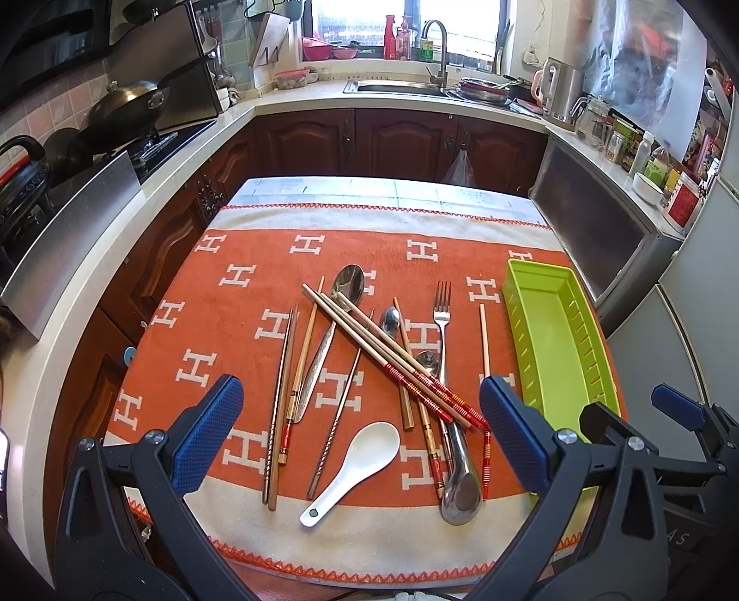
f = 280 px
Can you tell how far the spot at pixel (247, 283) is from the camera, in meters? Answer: Approximately 0.379 m.
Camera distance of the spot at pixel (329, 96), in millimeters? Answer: That's 813 mm.
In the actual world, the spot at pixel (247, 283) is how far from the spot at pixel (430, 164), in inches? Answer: Close to 34.5 in.
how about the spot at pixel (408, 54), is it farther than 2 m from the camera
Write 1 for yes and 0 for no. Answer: 0
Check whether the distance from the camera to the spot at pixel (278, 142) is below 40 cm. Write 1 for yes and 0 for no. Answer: 0
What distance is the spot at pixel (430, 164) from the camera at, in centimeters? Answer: Approximately 98.7 cm.
